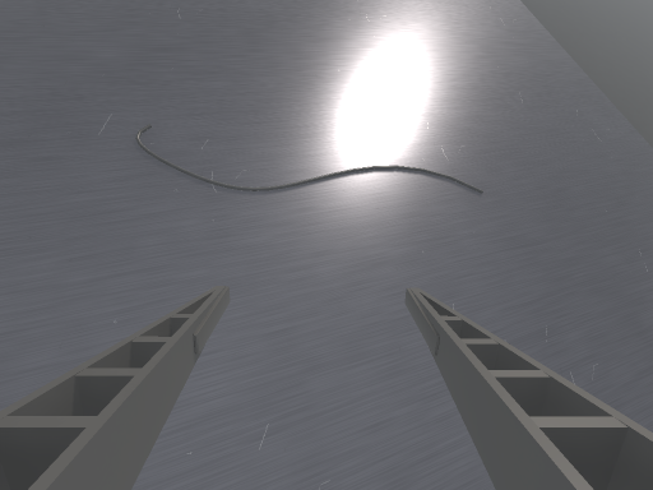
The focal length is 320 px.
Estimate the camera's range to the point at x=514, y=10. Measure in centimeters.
I'd say 51.0 centimeters.
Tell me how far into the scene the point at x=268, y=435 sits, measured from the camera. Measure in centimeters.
Somewhere near 19.0 centimeters.
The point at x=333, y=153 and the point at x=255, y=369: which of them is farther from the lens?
I think the point at x=333, y=153.
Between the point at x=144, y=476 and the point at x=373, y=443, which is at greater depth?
The point at x=373, y=443 is the farther one.
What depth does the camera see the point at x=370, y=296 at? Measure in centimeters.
Its depth is about 24.2 centimeters.
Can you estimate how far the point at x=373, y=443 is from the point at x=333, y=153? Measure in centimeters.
Around 23.2 centimeters.
